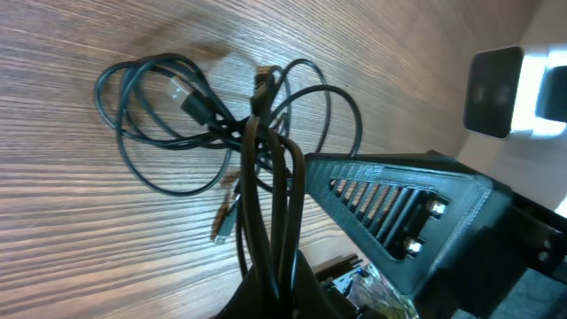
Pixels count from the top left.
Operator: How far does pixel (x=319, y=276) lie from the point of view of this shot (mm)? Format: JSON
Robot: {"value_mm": 516}
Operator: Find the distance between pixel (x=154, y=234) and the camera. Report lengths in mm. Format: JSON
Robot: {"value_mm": 249}
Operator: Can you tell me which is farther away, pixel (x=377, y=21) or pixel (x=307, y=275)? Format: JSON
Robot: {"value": "pixel (x=377, y=21)"}
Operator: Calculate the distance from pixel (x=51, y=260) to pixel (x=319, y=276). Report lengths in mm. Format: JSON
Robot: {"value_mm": 412}
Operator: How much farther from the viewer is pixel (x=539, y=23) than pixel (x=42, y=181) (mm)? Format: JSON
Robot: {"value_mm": 534}
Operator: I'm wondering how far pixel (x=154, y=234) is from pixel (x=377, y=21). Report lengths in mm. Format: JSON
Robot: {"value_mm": 317}
